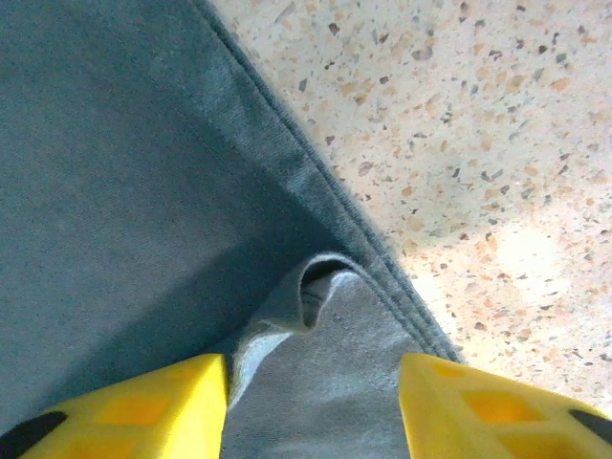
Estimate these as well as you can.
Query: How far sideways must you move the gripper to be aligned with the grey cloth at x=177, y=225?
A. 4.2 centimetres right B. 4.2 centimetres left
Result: B
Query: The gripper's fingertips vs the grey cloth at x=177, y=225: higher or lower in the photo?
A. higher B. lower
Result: B
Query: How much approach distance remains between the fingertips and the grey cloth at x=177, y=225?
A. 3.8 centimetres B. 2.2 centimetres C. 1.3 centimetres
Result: A
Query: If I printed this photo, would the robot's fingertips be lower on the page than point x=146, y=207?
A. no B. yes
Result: B
